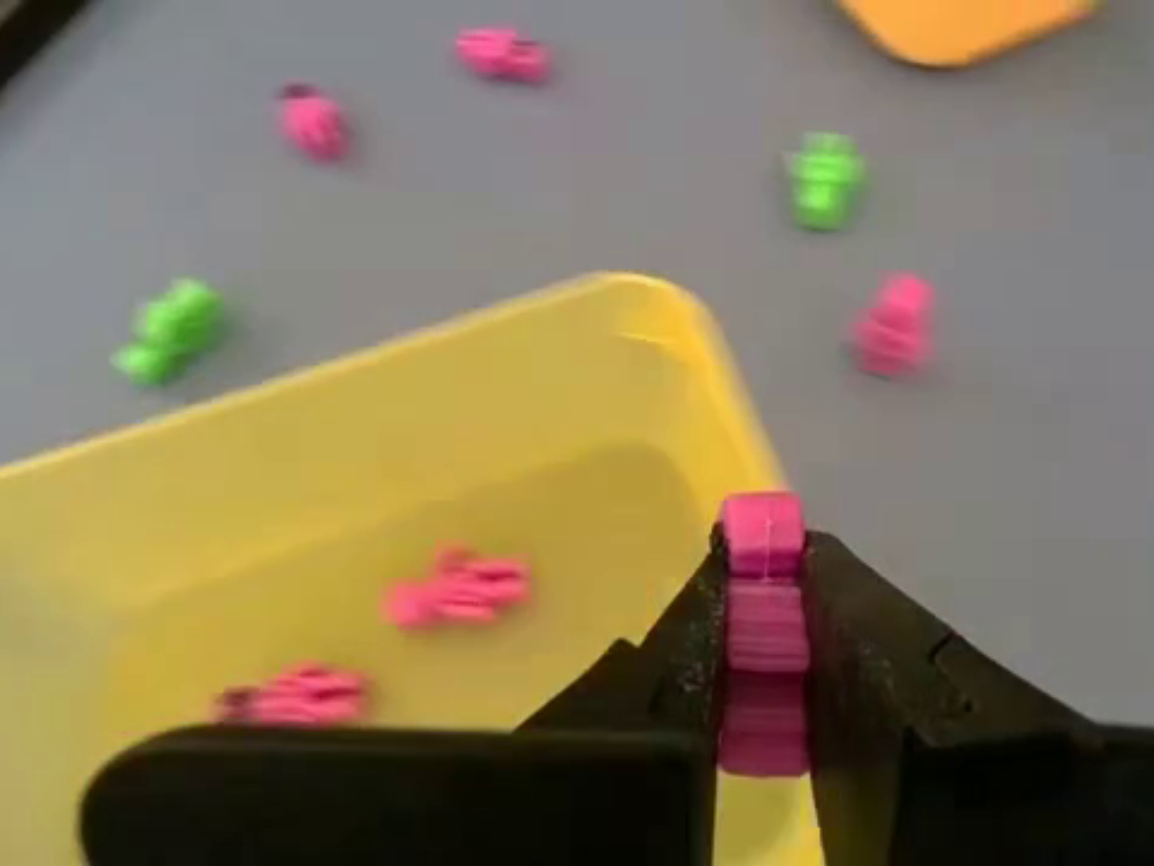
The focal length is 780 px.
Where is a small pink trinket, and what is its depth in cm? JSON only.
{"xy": [313, 121], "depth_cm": 27.4}
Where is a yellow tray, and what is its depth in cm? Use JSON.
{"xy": [114, 576], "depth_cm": 19.5}
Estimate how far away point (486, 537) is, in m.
0.21
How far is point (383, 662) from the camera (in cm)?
19.7
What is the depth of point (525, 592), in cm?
20.1
